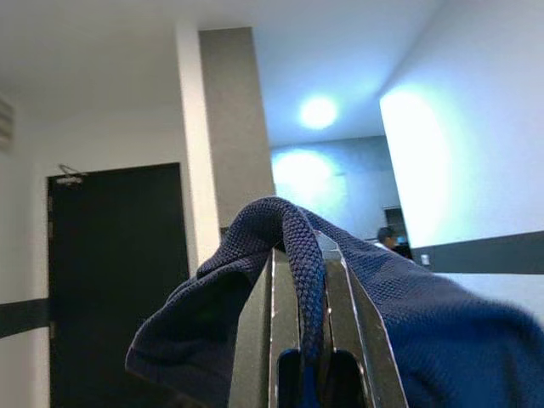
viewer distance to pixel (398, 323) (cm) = 8.6
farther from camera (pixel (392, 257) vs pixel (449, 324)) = pixel (392, 257)
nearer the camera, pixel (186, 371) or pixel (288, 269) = pixel (288, 269)
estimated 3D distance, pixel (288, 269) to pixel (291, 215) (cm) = 1.9
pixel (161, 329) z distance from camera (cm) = 11.1
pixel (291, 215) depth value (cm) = 9.3
